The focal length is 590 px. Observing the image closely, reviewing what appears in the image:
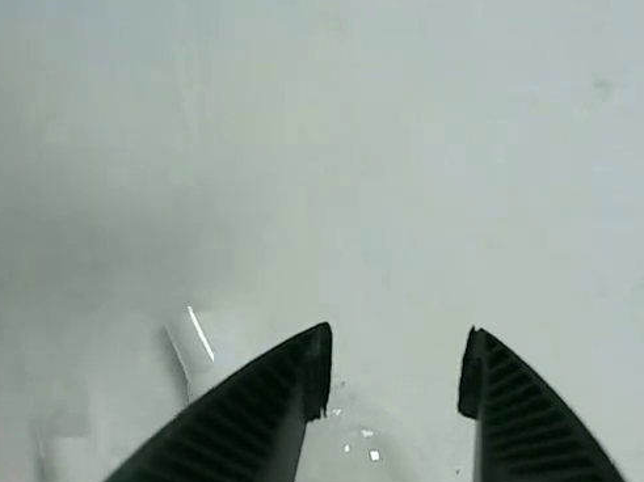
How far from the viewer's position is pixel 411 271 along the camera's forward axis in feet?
0.815

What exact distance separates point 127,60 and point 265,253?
3.89 inches

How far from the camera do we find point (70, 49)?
0.847 feet

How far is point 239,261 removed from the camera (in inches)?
9.68

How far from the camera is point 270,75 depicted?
0.260 metres

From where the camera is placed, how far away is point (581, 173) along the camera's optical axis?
259 millimetres

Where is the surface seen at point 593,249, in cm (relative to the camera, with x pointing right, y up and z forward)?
(11.9, -0.4, 25.2)

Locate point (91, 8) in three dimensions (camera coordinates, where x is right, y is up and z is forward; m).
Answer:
(-0.095, 0.097, 0.261)

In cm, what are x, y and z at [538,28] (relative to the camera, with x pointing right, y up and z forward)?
(9.9, 9.7, 26.8)

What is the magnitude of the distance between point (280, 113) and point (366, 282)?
0.081m

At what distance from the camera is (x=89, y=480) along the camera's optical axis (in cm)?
22.1

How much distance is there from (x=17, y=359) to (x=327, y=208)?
134mm

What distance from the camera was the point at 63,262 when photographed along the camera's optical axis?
243 millimetres

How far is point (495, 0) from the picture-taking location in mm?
269

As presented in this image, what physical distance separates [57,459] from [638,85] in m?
0.291

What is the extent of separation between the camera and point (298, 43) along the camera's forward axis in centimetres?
26.2

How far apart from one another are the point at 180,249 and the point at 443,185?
114 mm

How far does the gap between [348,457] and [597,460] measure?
160mm
